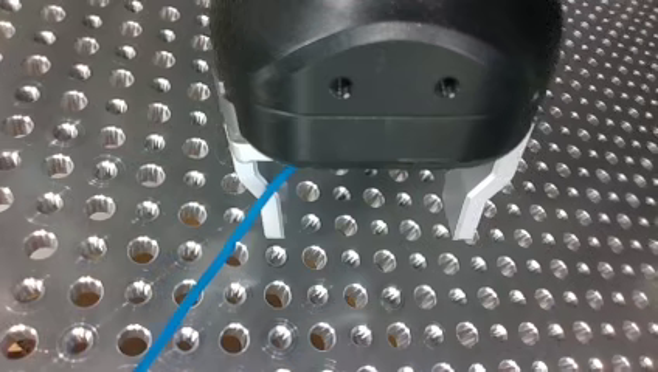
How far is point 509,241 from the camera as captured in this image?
205mm

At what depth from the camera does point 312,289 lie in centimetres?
16.3

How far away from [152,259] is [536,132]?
0.20 metres

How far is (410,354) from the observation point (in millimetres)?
162

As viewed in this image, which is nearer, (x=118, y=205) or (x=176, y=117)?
(x=118, y=205)

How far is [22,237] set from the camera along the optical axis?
0.455 feet

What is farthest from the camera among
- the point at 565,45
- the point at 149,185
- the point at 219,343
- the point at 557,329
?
the point at 565,45

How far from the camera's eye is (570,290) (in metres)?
0.20

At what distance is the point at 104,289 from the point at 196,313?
2.7 centimetres

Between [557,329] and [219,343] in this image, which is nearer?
[219,343]

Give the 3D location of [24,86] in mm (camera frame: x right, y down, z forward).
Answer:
(-108, -40, 164)

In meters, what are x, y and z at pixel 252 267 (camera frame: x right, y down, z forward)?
(-0.028, 0.022, 0.159)

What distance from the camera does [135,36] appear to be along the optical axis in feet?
0.64

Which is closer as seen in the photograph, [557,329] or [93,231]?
[93,231]

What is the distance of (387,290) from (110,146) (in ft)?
0.36

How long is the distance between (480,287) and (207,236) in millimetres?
107

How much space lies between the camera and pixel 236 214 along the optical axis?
168 millimetres

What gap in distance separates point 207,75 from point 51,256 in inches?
3.71

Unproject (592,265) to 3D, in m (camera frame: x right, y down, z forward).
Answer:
(0.117, 0.030, 0.215)

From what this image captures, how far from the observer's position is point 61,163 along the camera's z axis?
155mm

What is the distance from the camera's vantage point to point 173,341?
0.14 m

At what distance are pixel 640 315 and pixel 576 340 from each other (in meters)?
0.04

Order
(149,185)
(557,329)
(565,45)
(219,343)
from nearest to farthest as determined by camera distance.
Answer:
(219,343)
(149,185)
(557,329)
(565,45)
